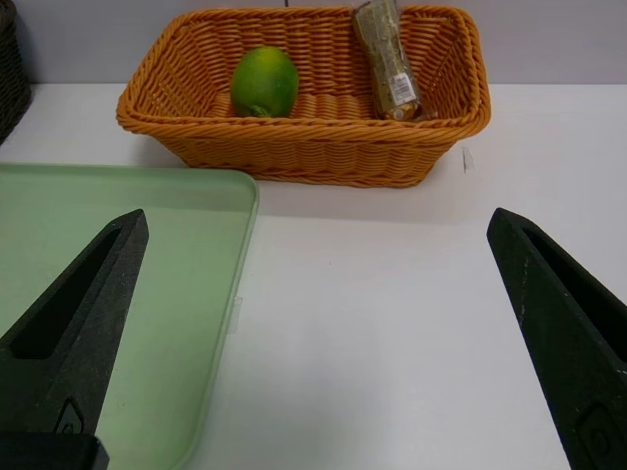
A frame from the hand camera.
The depth of the surface at (218, 431) is 27.4 cm.
Going straight from the surface at (265, 92) to the surface at (278, 255) covers 15.5 cm.
Between the surface at (202, 284) and the surface at (97, 259), the object deeper in the scene is the surface at (202, 284).
Of the surface at (535, 252) and the surface at (265, 92), the more remote from the camera is the surface at (265, 92).
